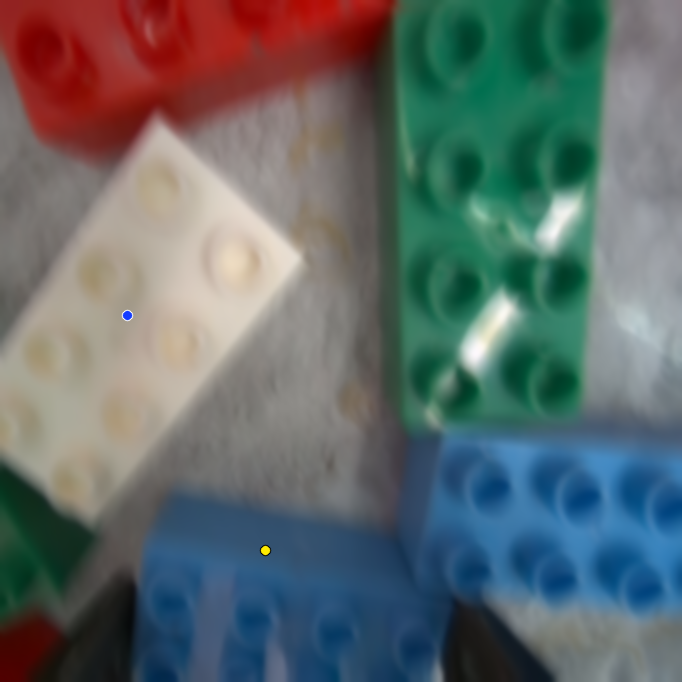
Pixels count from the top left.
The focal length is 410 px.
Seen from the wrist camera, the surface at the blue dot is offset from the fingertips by 2.8 cm to the left.
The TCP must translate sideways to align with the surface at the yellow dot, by 0.5 cm to the left.
